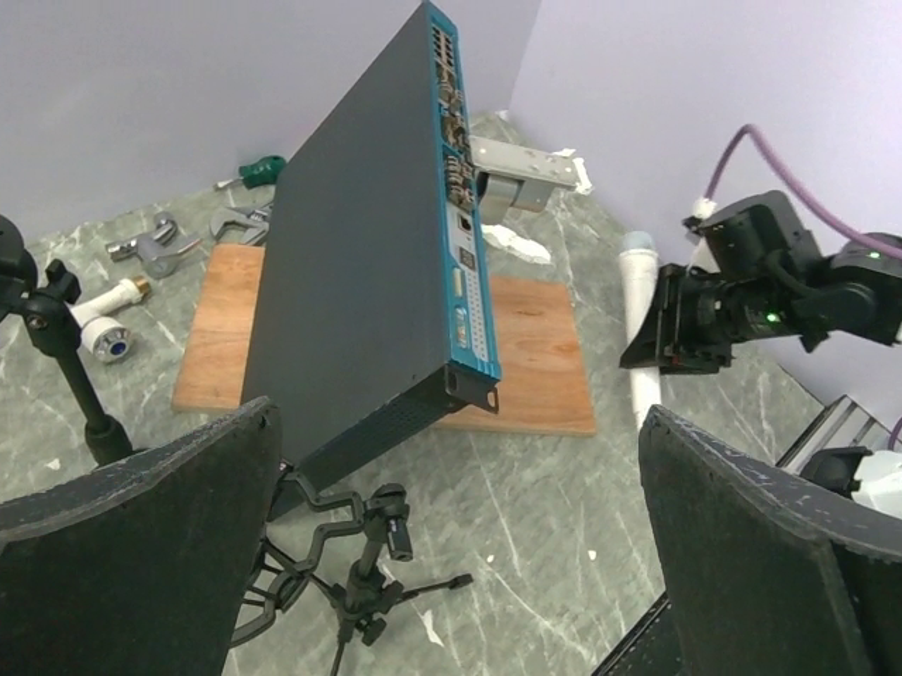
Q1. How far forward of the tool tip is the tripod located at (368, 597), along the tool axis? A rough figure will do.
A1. approx. 2 inches

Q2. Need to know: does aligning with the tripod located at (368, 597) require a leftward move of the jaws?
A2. yes

